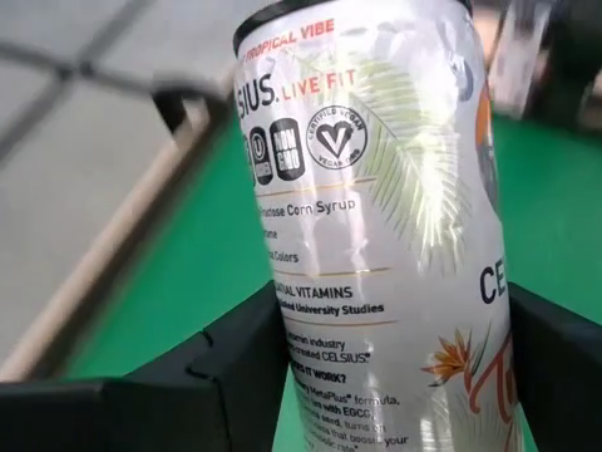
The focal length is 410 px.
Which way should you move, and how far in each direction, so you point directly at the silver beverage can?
Left by 6 mm, up by 32 mm.
